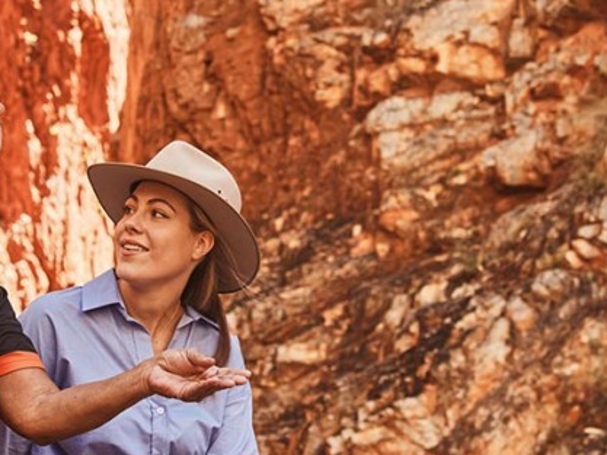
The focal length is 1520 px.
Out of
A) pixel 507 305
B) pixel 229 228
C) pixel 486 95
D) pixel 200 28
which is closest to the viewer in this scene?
pixel 229 228

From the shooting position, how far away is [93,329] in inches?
148

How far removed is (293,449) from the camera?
8762mm

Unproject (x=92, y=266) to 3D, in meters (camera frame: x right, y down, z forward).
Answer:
(-4.01, 0.75, 28.82)

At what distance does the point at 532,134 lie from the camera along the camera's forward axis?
961cm

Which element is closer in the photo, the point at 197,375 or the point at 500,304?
the point at 197,375

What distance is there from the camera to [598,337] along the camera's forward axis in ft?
26.3

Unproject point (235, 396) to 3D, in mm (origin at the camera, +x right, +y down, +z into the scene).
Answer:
(-168, 415, 3733)

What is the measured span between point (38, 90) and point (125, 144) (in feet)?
49.0

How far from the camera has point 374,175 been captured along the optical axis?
10.4 metres

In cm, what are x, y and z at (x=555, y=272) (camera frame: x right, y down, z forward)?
(141, 25, 853)

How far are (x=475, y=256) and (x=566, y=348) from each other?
1.23m

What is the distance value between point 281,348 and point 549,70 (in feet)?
8.14

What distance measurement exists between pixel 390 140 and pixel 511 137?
929 mm

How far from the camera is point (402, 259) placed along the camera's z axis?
32.3ft

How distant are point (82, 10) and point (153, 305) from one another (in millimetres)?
26564

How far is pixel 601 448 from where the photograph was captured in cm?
752

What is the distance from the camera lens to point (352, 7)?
36.8 ft

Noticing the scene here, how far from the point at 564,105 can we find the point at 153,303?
622 cm

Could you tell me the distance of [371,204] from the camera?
10.3m

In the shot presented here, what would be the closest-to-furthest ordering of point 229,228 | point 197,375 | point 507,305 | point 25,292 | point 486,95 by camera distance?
point 197,375 → point 229,228 → point 507,305 → point 486,95 → point 25,292

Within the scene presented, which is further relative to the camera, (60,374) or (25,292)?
(25,292)

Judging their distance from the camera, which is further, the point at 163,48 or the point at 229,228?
the point at 163,48
